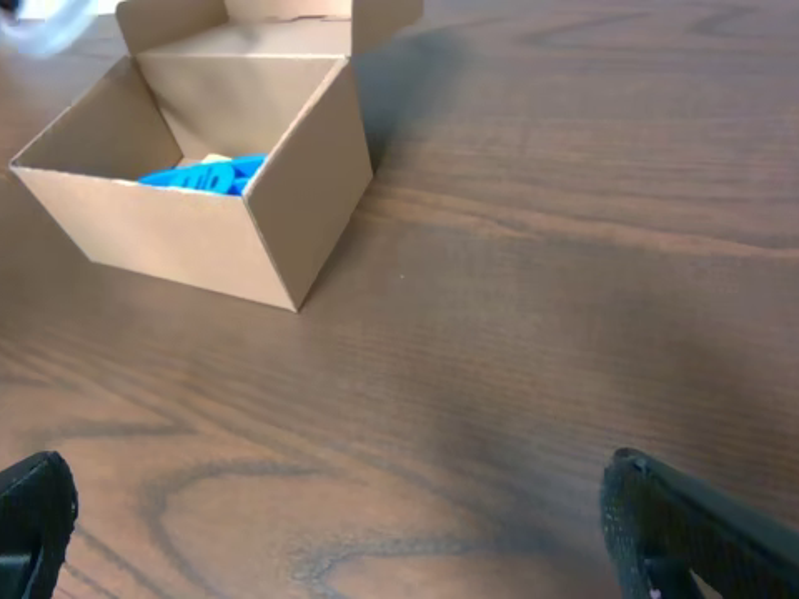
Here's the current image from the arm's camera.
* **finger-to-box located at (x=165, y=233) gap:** 10.8 in
